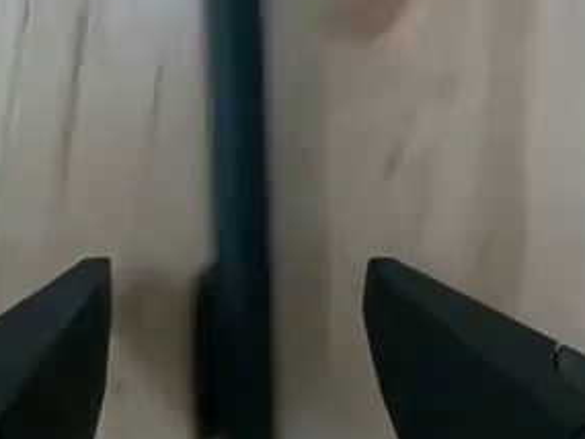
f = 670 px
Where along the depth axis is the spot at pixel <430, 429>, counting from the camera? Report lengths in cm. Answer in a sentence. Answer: The z-distance from the camera to the spot at pixel <430, 429> is 8.9 cm.
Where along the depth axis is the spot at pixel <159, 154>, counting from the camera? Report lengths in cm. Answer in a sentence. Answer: The z-distance from the camera to the spot at pixel <159, 154> is 11.3 cm.
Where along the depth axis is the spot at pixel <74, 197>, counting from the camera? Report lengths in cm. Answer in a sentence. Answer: The z-distance from the camera to the spot at pixel <74, 197> is 11.0 cm.
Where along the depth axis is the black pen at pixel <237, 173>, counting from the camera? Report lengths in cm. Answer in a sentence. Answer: The z-distance from the camera to the black pen at pixel <237, 173> is 11.0 cm.
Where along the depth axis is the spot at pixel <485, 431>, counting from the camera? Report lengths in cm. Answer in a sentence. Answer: The z-distance from the camera to the spot at pixel <485, 431> is 7.7 cm.
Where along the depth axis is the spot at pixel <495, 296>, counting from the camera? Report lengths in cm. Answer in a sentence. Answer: The z-distance from the camera to the spot at pixel <495, 296> is 12.8 cm.
